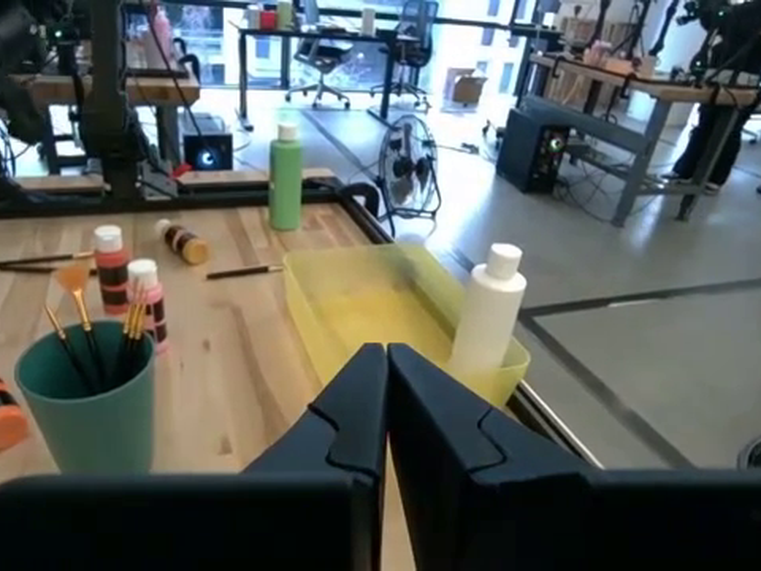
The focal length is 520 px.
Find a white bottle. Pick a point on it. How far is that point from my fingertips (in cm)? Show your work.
Where the fingertips would meet: pixel (397, 369), depth ≈ 10.9 cm
White bottle: pixel (497, 287), depth ≈ 44.8 cm
Ahead = object depth − fingertip depth = 44.8 − 10.9 = 33.9 cm
Right of the fingertips ≈ 11.9 cm
Down from the fingertips ≈ -1.3 cm
Straight-line distance = √(ahead² + right² + down²) = √(33.9² + 11.9² + (-1.3)²) = 36.0 cm
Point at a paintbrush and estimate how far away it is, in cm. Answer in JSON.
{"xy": [59, 332], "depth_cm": 36.3}
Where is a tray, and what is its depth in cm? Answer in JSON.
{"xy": [373, 294], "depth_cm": 67.7}
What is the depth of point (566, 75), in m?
3.603
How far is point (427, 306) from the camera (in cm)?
65.7
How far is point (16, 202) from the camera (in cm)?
76.2
